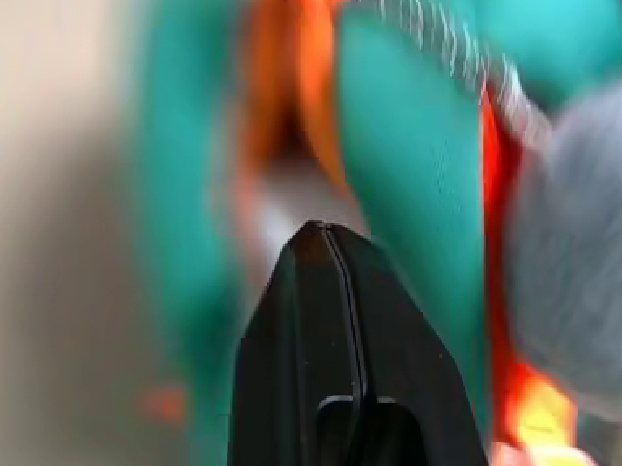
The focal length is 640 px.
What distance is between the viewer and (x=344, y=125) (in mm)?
126

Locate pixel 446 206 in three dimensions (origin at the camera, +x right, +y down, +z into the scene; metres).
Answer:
(0.026, -0.005, 0.127)

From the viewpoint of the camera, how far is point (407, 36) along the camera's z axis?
0.12 m

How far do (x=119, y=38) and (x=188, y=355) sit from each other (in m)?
0.39

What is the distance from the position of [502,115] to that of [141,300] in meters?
0.25

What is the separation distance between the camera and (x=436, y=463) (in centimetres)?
7.8

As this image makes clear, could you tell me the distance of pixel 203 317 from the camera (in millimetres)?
141

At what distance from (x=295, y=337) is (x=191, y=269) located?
56 millimetres

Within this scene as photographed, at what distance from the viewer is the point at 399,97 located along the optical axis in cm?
12.4

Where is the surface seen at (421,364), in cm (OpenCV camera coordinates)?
(1.5, 1.8, 9.2)

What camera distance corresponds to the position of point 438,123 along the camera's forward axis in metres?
0.12

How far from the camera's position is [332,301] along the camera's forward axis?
9.9 cm

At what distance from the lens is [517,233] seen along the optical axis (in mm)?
131

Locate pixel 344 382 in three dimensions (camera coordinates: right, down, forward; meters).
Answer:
(0.004, 0.020, 0.086)

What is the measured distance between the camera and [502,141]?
0.13m
